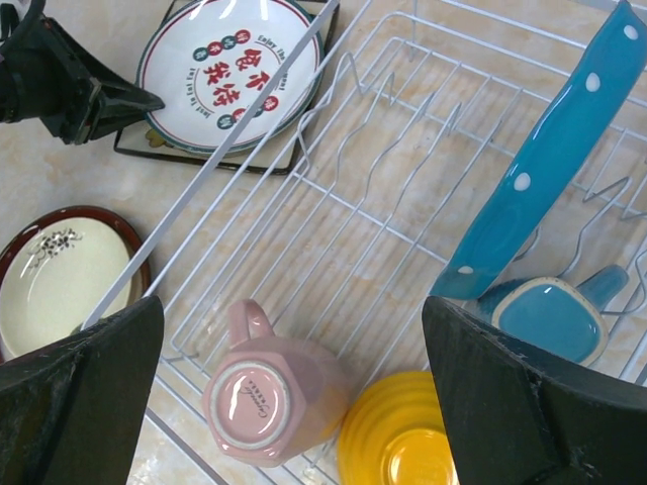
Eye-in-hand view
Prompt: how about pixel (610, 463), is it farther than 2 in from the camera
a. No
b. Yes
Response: b.

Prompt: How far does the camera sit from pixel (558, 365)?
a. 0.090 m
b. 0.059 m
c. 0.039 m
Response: a.

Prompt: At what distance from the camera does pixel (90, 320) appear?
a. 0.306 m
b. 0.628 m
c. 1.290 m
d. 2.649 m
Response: a.

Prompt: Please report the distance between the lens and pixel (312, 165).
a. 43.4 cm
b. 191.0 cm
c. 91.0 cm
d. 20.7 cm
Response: a.

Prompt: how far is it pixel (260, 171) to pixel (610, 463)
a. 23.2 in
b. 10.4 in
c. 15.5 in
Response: c.

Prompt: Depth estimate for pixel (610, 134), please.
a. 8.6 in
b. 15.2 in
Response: b.

